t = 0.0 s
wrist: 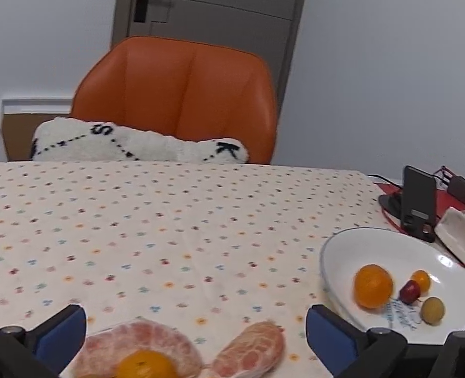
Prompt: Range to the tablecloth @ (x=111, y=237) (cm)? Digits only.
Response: 36.5

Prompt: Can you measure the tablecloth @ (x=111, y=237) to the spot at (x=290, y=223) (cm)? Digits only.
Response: 21.7

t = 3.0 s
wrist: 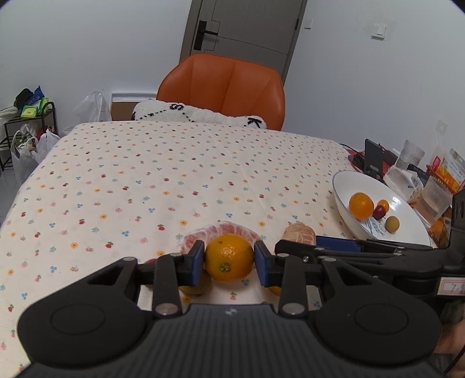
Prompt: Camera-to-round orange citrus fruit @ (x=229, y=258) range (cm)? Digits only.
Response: 13.6

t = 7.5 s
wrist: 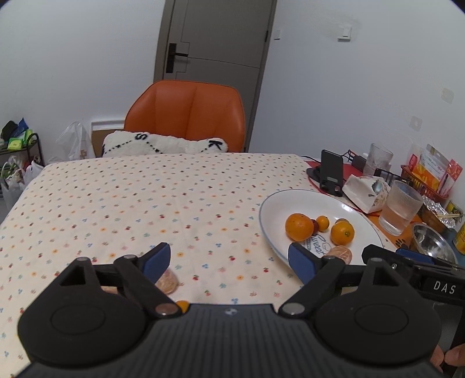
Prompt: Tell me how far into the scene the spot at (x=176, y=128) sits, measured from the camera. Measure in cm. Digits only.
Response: 81.7

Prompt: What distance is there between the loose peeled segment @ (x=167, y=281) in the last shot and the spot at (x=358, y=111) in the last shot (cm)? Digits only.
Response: 107.9

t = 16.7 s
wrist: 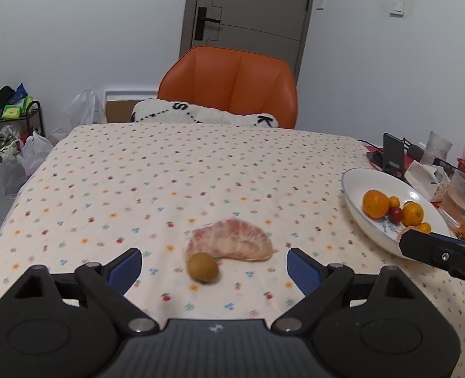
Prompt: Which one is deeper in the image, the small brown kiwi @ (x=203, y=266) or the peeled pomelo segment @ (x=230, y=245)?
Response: peeled pomelo segment

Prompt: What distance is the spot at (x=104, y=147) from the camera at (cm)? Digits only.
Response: 38.0

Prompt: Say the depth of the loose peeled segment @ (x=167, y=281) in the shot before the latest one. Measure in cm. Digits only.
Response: 21.2

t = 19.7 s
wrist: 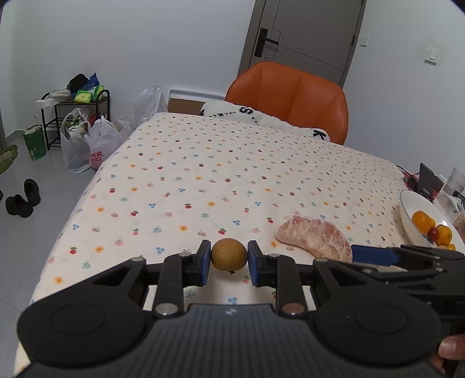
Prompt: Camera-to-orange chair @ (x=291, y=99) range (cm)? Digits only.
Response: 77.7

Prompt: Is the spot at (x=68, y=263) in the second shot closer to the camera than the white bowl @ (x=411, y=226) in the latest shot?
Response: Yes.

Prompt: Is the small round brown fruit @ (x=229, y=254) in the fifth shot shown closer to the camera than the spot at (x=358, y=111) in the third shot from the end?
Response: Yes.

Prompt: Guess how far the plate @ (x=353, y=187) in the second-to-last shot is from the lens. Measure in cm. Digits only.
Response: 35.6

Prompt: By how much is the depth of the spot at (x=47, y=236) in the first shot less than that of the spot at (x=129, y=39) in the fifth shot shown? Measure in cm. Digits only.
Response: 83.8

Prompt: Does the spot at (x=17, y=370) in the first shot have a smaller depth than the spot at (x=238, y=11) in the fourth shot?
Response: Yes.

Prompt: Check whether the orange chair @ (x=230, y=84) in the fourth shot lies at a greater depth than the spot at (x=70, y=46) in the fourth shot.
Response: No.

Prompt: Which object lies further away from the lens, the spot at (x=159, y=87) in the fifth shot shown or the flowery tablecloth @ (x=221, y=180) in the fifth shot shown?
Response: spot at (x=159, y=87) in the fifth shot shown

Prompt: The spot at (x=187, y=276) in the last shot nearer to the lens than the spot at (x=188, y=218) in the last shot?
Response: Yes.

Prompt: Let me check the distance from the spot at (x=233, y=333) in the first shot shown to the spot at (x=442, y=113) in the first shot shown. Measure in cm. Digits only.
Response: 104.3

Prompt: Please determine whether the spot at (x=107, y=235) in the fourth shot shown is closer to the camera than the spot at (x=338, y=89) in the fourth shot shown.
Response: Yes.

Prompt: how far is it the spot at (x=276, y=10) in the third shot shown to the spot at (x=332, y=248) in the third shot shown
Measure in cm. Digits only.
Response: 191.5

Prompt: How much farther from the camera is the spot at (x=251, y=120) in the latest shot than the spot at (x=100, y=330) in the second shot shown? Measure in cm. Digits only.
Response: 67.1

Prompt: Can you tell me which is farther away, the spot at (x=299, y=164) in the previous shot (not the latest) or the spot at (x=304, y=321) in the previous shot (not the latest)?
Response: spot at (x=299, y=164) in the previous shot (not the latest)

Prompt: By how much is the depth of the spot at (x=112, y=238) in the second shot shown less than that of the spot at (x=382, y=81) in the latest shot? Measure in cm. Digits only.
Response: 85.2

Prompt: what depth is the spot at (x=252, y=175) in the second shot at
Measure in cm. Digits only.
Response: 33.6

